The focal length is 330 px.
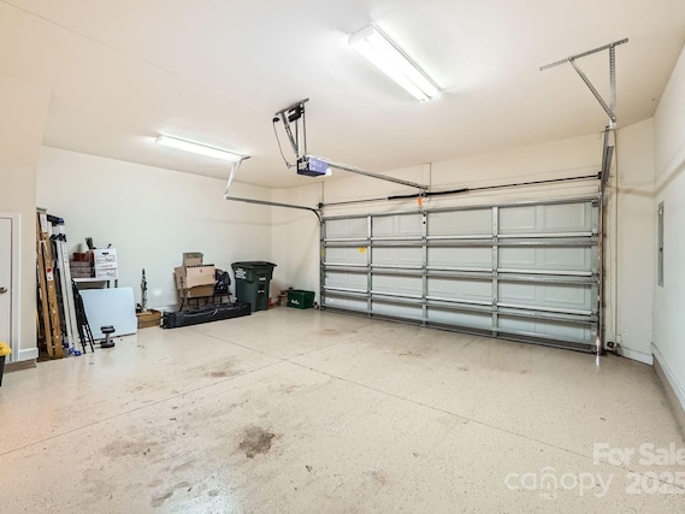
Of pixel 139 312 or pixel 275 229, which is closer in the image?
pixel 139 312

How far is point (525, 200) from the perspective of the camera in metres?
4.83

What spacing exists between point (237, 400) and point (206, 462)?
845 mm

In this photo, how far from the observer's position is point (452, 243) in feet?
18.0

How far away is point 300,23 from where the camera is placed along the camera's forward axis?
2.21m

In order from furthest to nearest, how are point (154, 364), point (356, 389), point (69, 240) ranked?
point (69, 240), point (154, 364), point (356, 389)

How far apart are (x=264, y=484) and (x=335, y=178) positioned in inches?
235

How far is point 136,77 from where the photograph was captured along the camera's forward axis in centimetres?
288

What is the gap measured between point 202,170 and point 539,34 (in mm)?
5524

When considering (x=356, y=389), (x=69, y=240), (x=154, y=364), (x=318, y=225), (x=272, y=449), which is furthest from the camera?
(x=318, y=225)

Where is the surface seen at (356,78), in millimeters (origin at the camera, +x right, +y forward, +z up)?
(120, 2914, 1553)

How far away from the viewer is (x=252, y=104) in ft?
11.2

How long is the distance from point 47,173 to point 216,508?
539 centimetres

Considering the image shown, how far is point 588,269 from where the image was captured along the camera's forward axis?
439 centimetres

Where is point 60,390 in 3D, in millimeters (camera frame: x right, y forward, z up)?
(-2576, 2965, -1220)

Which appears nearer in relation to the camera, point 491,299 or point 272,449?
point 272,449

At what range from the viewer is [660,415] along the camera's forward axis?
104 inches

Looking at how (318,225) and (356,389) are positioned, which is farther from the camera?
(318,225)

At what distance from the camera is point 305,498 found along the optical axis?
1.71m

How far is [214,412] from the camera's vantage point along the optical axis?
2609 millimetres

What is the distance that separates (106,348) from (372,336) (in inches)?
143

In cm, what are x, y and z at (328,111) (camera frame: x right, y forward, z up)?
(-16, 361, 158)

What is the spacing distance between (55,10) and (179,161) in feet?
12.1
